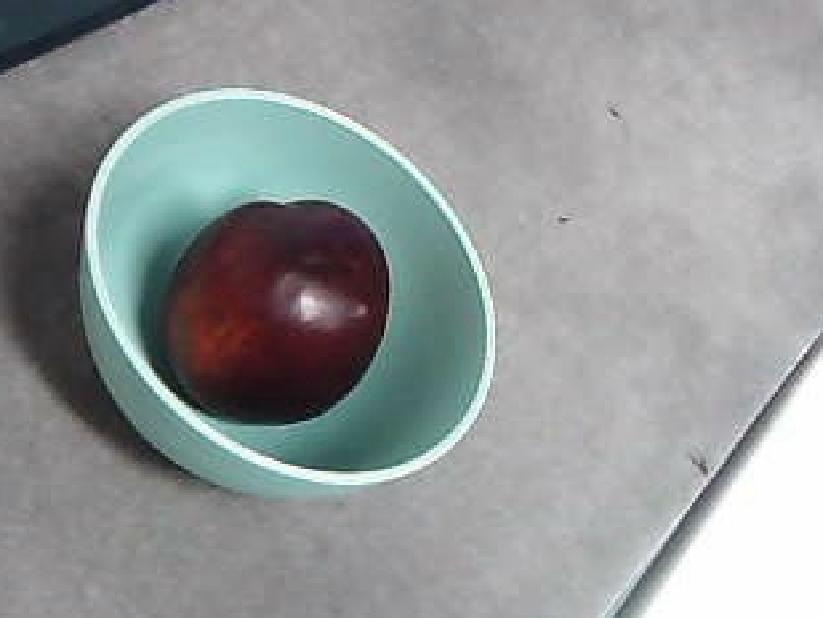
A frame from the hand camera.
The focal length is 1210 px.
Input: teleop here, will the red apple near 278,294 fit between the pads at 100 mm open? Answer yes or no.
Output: Yes.
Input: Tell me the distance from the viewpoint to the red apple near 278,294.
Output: 318 mm.
